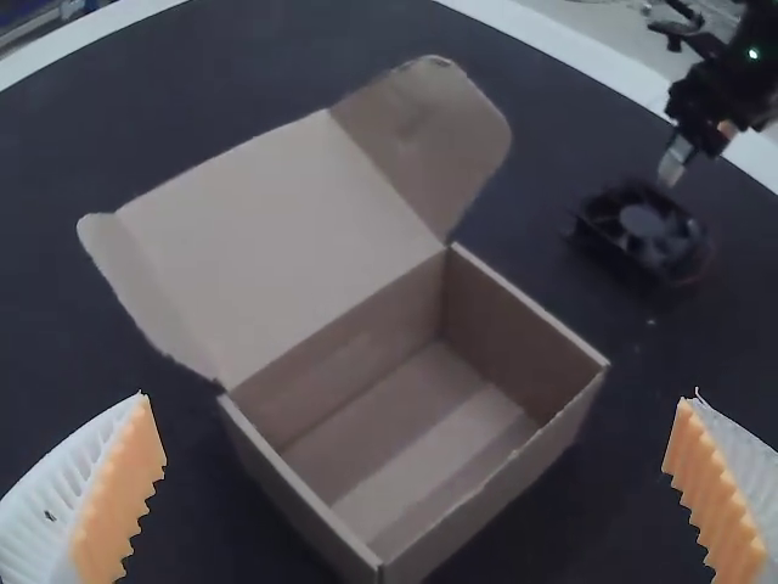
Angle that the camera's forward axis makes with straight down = 42°
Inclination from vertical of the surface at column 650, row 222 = 89°
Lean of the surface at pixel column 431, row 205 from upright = 20°
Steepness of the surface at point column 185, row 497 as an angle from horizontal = 0°
